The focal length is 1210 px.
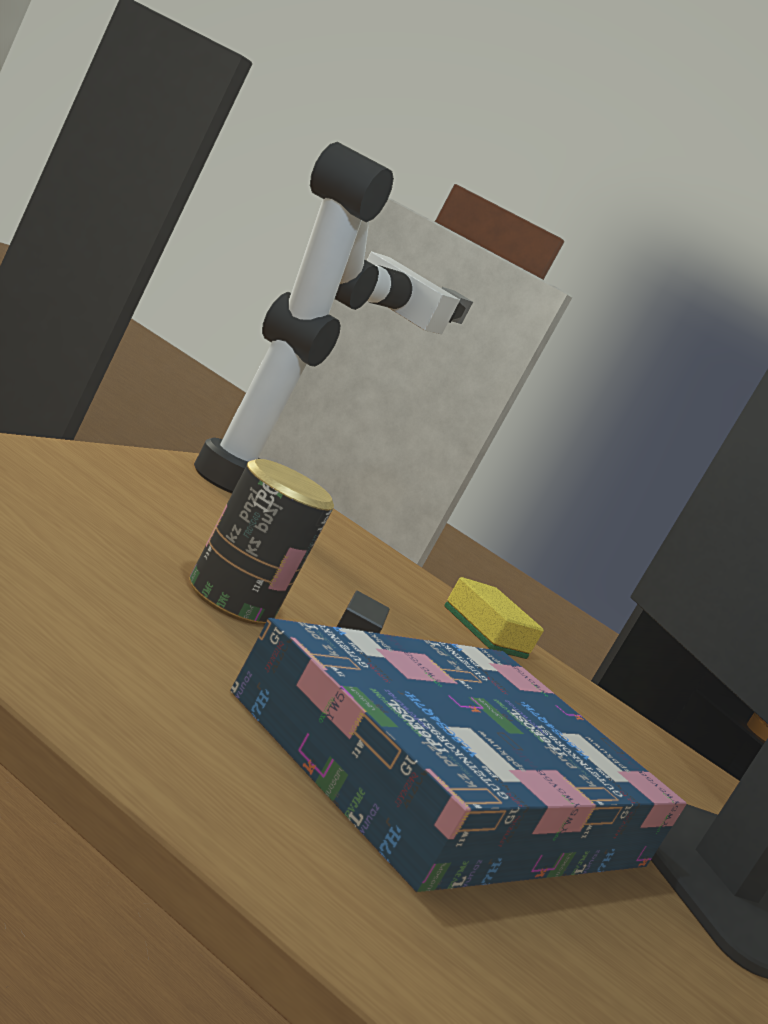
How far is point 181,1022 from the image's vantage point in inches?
68.37

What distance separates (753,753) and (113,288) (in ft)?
6.041

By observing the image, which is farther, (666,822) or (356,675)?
(666,822)

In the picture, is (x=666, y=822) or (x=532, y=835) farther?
(x=666, y=822)

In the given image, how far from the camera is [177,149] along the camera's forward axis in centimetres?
291.3

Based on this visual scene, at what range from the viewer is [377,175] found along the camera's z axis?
1.125 m

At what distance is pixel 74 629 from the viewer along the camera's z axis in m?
0.767

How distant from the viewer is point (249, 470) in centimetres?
91.3

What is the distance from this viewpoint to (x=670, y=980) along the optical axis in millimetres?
734

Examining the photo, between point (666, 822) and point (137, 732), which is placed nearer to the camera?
point (137, 732)

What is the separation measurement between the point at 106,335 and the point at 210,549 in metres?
2.192

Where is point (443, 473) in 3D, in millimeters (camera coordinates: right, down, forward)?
(152, -98, 3098)

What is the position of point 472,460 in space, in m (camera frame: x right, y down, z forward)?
(0.223, -0.130, 3.065)

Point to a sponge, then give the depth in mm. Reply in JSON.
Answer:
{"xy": [493, 618], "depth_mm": 1197}

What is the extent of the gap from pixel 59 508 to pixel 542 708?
1.326 feet

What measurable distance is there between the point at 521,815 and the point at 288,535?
0.295 meters

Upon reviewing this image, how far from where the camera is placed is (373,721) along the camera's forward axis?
0.716 metres

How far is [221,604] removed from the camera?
3.005ft
